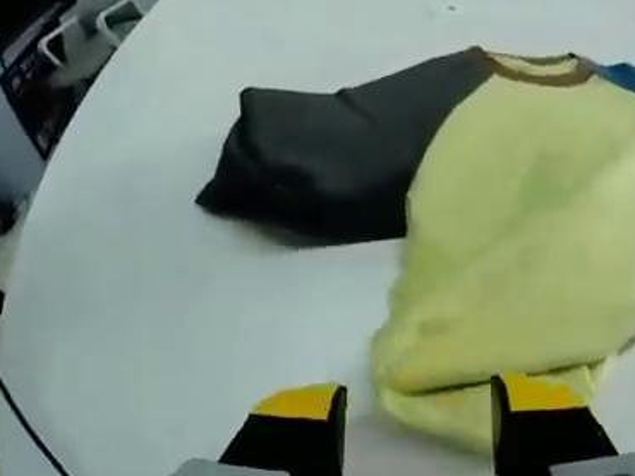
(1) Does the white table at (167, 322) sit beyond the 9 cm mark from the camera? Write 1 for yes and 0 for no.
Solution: 1
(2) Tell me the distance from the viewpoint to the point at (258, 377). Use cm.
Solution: Approx. 16.7 cm
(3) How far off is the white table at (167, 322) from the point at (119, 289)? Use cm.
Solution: Approx. 4.9 cm
